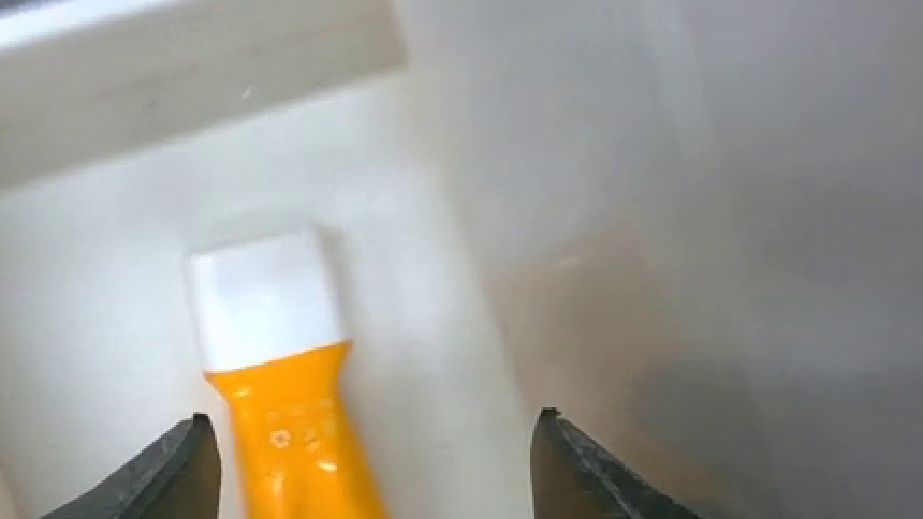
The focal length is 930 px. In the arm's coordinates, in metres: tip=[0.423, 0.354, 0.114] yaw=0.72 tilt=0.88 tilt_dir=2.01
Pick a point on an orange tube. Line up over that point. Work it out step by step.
Orange tube: at (312, 502)
Spot straight below the gripper: (288, 394)
Offset right in the picture ≈ 0.007 m
Offset up in the picture ≈ -0.026 m
Picture right, in the arm's axes = (cos(yaw), sin(yaw)) = (cos(0.72), sin(0.72)) = (0.752, 0.659)
Picture up, in the arm's axes = (-sin(yaw), cos(yaw)) = (-0.659, 0.752)
Move = offset right × picture right + offset up × picture up = 0.007 × (0.752, 0.659) + (-0.026) × (-0.659, 0.752) = (0.022, -0.015) m
Goal = tip + move = (0.423, 0.354) + (0.022, -0.015) = (0.445, 0.339) m
Length of the move = √(0.022² + (-0.015)²) = 0.027 m
Lined up to begin with (within 0.02 m)? 0.027 ≥ 0.02, so no
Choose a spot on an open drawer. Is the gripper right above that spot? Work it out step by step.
Open drawer: at (101, 41)
Spot straight below the gripper: (288, 394)
Offset right in the picture ≈ -0.040 m
Offset up in the picture ≈ 0.066 m
Picture right, in the arm's axes = (cos(yaw), sin(yaw)) = (cos(0.72), sin(0.72)) = (0.752, 0.659)
Picture up, in the arm's axes = (-sin(yaw), cos(yaw)) = (-0.659, 0.752)
Move = offset right × picture right + offset up × picture up = -0.040 × (0.752, 0.659) + 0.066 × (-0.659, 0.752) = (-0.074, 0.023) m
Goal = tip + move = (0.423, 0.354) + (-0.074, 0.023) = (0.349, 0.377) m
Length of the move = √((-0.074)² + 0.023²) = 0.077 m
Lined up (within 0.02 m)? 0.077 ≥ 0.02, so no
